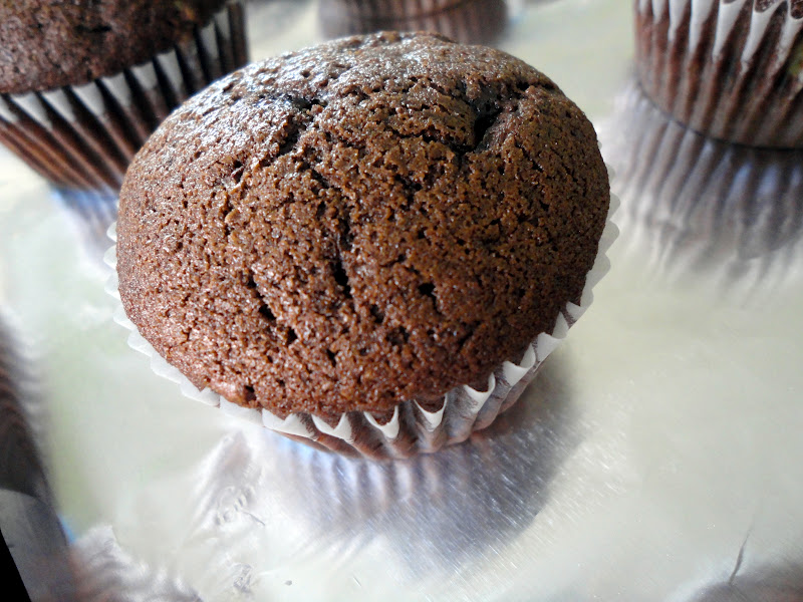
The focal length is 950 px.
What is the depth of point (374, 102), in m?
0.125
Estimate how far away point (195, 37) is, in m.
0.177
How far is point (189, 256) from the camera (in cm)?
12.3
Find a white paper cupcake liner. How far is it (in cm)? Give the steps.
Pixel: (411, 412)
Edges: (182, 392), (587, 308)
Size in pixels = √((587 − 182)² + (392 − 308)²) = 414 px
True size ≈ 5.8 cm
Distance = focal length × true size ÷ size in pixels = 950 × 5.8 ÷ 414 = 13.3 cm
